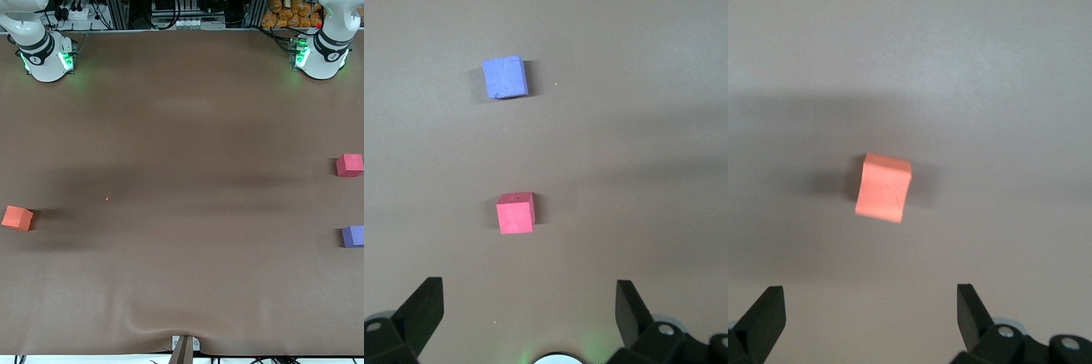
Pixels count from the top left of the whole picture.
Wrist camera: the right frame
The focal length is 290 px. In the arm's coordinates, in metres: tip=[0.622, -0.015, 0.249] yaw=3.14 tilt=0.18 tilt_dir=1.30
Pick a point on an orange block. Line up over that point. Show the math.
Orange block: pixel (883, 187)
Spot straight below the gripper: (888, 185)
Gap right in the picture ~ -0.005 m
Gap up in the picture ~ -0.003 m
Picture right, in the arm's axes = (cos(yaw), sin(yaw)) = (cos(3.14), sin(3.14)) = (-1.000, 0.002)
Picture up, in the arm's axes = (-sin(yaw), cos(yaw)) = (-0.002, -1.000)
Move = gap right * picture right + gap up * picture up = -0.005 * (-1.000, 0.002) + (-0.003) * (-0.002, -1.000) = (0.005, 0.003) m
New position = tip + move = (0.622, -0.015) + (0.005, 0.003) = (0.627, -0.012) m
Length of the move = sqrt(0.005**2 + 0.003**2) = 0.006 m
Already lined up (within 0.02 m)? 0.006 < 0.02, so yes
